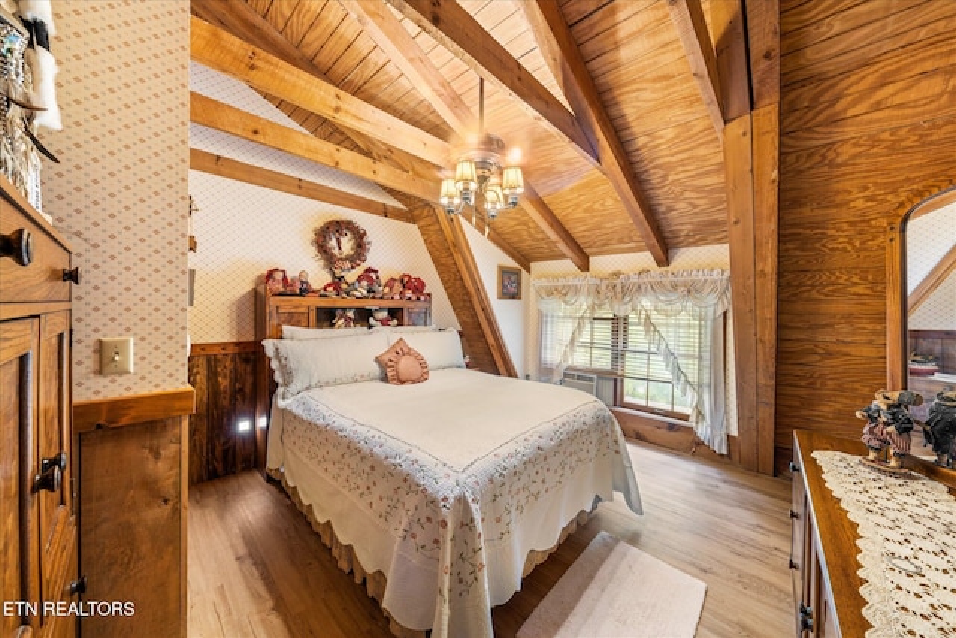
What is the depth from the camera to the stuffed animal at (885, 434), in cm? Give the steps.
Edge pixels: (890, 391), (890, 468)
Actual size parallel to the image plane ≈ 27.4 cm
Apparent size = 468 - 391 = 77 px
Focal length ≈ 350 px
Depth = focal length · actual size / apparent size = 350 · 27.4 / 77 = 124.5 cm
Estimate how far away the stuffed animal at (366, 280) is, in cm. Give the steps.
Edge pixels: (368, 267), (368, 297)
Actual size parallel to the image plane ≈ 30.2 cm
Apparent size = 297 - 267 = 30 px
Depth = focal length · actual size / apparent size = 350 · 30.2 / 30 = 352.3 cm
